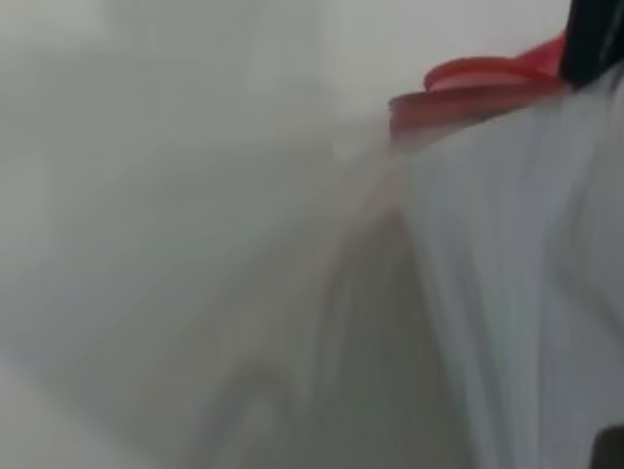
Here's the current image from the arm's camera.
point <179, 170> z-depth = 325 mm.
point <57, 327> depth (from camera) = 292 mm.
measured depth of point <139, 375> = 293 mm.
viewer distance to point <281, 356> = 308 mm.
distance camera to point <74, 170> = 315 mm.
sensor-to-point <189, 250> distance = 314 mm.
